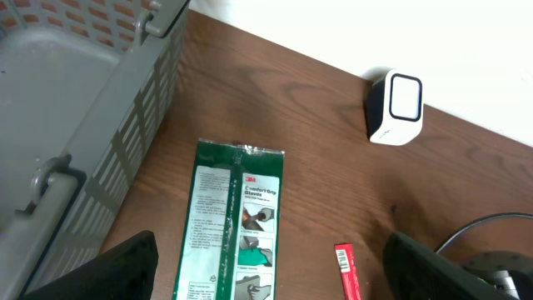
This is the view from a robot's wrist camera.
Relative to the gripper's current aim, how far over and up or down is the package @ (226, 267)?
Answer:
5.9 centimetres to the left / 24.2 centimetres down
Estimate how much forward motion is left before the fingertips draw even with the package.
Answer:
19.6 centimetres
